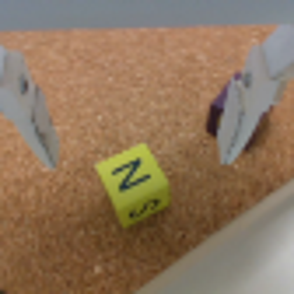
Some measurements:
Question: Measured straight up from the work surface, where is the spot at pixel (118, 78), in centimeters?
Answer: 0.0 cm.

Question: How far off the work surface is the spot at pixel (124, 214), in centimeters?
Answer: 2.4 cm.

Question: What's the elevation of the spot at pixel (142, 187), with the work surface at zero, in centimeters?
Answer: 3.4 cm.

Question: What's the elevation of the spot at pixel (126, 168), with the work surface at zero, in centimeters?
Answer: 3.5 cm.

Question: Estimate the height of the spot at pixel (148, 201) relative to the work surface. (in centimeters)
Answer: 2.4 cm.

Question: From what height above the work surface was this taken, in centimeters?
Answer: 23.2 cm.

